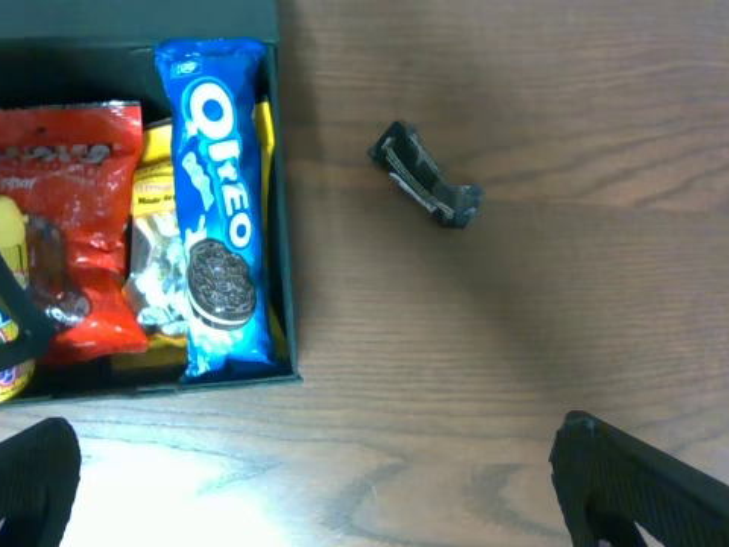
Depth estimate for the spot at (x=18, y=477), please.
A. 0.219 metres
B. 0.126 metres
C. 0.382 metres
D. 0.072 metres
D
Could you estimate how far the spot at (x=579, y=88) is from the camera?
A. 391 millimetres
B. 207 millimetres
A
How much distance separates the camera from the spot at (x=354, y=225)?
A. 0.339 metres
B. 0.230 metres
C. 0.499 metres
A
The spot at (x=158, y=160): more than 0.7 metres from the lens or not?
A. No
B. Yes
A
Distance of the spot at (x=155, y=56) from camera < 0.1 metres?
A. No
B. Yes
A
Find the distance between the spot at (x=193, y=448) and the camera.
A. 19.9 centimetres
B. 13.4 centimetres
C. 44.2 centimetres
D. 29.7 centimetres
D
